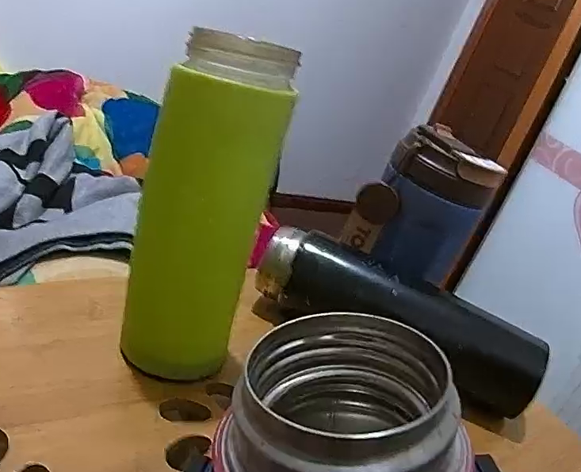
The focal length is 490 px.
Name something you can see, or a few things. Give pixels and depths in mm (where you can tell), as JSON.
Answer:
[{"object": "black flask", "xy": [410, 316]}, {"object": "tall lime-green bottle", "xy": [209, 219], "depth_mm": 227}]

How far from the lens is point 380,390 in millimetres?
117

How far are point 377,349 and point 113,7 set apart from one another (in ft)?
6.147

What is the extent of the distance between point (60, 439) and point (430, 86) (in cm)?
277.9

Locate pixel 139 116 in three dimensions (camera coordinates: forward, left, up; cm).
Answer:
(93.1, 30.3, 24.9)

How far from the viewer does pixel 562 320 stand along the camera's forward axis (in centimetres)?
134.3

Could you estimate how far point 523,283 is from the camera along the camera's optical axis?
4.835 ft

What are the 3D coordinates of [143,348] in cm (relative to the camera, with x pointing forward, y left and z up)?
(25.3, 8.1, -5.8)

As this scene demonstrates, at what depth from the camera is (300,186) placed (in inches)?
101.10

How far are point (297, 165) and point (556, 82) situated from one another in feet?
4.532

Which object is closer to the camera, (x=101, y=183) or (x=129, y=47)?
(x=101, y=183)

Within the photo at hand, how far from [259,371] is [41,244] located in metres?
0.456

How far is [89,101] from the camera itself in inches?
35.20

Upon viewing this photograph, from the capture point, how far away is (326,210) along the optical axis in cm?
276.4

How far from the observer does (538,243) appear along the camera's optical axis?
1.440 m

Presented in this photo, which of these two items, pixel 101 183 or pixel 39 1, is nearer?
pixel 101 183

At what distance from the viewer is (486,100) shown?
2.375m

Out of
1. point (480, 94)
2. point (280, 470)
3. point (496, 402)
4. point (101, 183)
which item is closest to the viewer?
point (280, 470)
